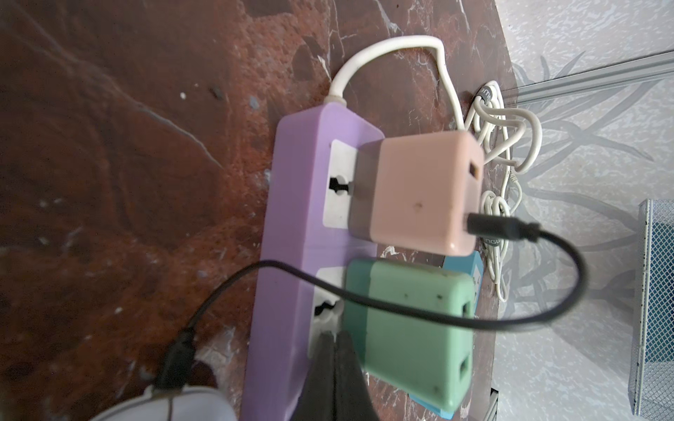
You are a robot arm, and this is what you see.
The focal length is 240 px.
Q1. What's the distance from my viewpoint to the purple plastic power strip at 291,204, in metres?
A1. 0.095 m, roughly.

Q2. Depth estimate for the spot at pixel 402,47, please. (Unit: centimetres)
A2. 17.7 cm from the camera.

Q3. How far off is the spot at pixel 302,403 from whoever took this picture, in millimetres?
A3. That's 62 mm.

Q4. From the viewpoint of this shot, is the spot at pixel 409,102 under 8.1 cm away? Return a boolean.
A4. false

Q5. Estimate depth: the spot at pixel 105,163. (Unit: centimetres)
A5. Roughly 7.1 cm from the viewpoint.

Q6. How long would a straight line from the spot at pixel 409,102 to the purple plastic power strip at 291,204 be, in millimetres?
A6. I'd say 155 mm.

